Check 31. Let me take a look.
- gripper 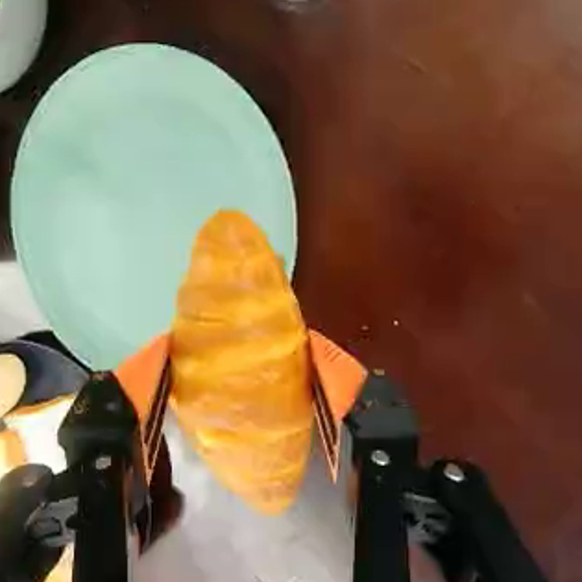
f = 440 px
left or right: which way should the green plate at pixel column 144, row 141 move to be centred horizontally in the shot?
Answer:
Right
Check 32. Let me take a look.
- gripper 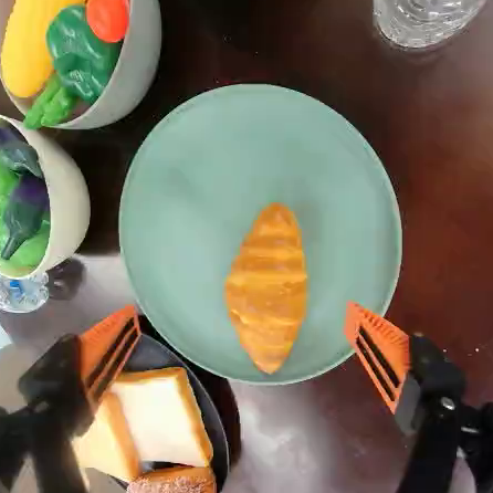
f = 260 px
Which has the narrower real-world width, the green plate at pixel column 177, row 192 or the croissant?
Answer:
The croissant
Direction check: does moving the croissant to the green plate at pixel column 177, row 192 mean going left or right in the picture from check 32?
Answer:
Left
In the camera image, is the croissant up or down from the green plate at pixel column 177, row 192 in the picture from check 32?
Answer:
Down
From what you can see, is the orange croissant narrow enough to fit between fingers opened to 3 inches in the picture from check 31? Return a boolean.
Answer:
True
